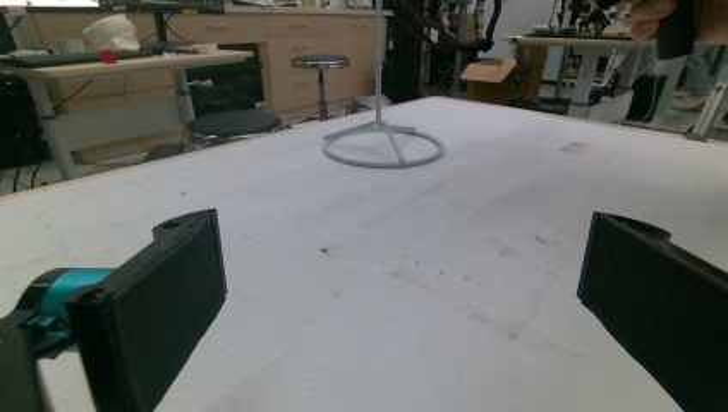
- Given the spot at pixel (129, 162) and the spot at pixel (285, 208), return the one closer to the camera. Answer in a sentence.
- It's the spot at pixel (285, 208).
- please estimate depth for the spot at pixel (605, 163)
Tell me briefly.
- Roughly 39.0 cm.
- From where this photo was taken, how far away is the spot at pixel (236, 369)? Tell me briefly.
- Somewhere near 15.9 cm.
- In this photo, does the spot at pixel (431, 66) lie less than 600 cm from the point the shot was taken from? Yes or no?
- yes
